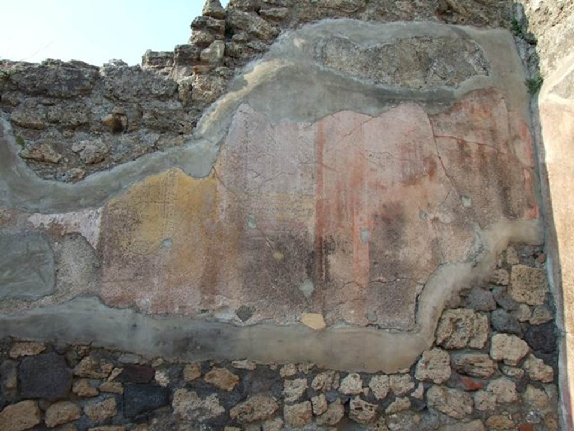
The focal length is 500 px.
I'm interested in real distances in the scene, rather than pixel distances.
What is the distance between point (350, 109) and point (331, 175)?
38 cm

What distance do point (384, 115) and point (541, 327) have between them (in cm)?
128

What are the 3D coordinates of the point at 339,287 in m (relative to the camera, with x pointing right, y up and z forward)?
(0.24, -0.32, 2.23)

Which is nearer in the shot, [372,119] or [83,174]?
[83,174]

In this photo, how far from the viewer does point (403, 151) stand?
8.29 feet

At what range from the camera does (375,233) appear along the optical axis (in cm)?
235

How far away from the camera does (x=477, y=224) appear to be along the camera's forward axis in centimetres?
249

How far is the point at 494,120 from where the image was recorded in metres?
2.70

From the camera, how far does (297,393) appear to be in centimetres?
207

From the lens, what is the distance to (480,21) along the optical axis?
2924 mm

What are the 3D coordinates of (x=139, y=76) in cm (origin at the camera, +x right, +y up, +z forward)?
(-70, 66, 236)

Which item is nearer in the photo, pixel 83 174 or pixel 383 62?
pixel 83 174

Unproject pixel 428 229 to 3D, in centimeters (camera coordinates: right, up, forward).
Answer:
(69, -7, 243)

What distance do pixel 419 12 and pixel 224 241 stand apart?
5.76 feet

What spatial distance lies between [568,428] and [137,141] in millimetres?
2344

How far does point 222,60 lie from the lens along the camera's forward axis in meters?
2.47

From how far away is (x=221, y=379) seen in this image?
2018mm

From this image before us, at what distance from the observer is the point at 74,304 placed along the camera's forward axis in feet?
6.42

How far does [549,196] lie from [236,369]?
1.81 meters

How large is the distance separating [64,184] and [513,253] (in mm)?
2126
